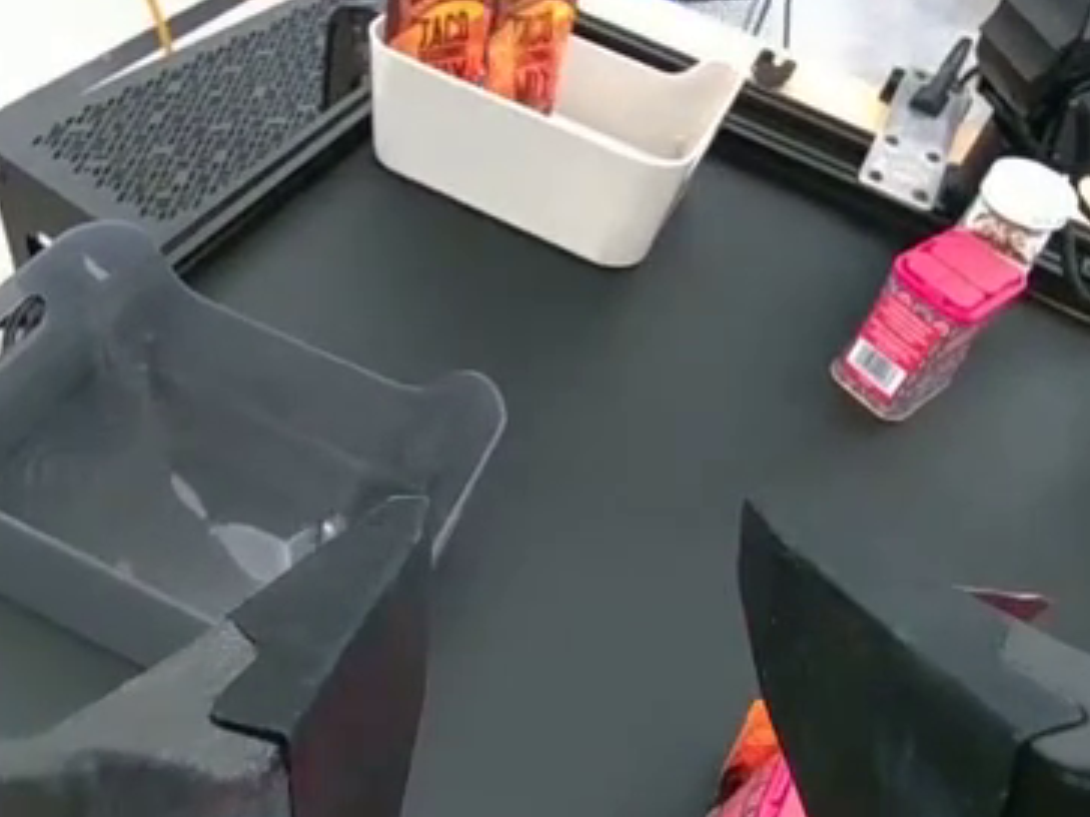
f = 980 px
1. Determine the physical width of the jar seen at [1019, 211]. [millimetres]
~43 mm
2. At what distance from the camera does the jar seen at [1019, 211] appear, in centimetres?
~49.9 cm
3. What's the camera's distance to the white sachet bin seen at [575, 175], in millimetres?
~523 mm
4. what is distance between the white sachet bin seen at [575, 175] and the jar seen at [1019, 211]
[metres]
~0.230 m
